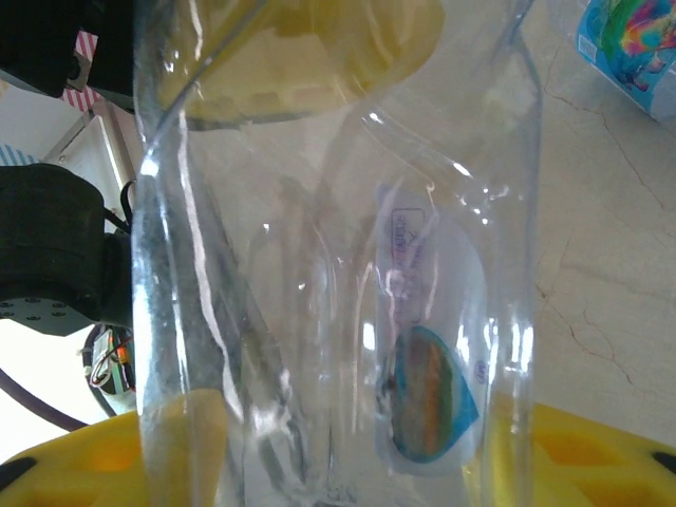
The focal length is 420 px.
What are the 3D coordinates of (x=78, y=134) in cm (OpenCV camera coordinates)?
(-31.3, -14.8, 50.7)

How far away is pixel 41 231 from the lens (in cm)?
21.9

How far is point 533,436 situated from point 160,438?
0.206ft

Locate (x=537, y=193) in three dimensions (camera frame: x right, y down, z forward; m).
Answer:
(0.110, -0.033, 0.223)

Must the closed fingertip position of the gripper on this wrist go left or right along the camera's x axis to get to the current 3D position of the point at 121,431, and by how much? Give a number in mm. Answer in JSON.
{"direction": "left", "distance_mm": 38}

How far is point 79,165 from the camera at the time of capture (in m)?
0.484

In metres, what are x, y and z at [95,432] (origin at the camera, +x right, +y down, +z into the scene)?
(-0.041, 0.031, 0.071)

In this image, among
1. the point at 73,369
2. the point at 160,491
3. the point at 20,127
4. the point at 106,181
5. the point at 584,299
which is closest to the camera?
the point at 160,491

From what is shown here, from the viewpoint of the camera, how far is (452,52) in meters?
0.274

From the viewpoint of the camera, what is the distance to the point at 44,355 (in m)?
0.407

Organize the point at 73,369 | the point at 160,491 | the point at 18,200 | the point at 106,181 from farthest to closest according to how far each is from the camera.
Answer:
the point at 106,181 > the point at 73,369 > the point at 18,200 > the point at 160,491

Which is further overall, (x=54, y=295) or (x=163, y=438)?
(x=54, y=295)

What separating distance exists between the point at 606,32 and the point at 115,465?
233 millimetres

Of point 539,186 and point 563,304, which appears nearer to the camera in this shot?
point 563,304

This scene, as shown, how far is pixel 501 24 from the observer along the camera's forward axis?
0.867 ft

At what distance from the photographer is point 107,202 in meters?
0.431

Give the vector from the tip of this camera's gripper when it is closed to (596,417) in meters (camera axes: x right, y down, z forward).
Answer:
(0.116, 0.038, 0.090)

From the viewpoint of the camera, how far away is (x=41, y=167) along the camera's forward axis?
23.9 cm

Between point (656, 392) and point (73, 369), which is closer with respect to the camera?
point (656, 392)

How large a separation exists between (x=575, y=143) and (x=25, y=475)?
0.256m

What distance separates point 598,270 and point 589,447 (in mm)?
159

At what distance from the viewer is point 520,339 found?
206mm

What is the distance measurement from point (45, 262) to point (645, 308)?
295 millimetres

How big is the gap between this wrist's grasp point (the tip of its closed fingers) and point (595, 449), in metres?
0.049

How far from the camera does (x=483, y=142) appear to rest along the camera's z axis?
246 millimetres

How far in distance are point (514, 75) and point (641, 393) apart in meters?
0.185

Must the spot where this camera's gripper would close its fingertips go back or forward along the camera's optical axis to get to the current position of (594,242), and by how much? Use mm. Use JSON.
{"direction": "forward", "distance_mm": 111}
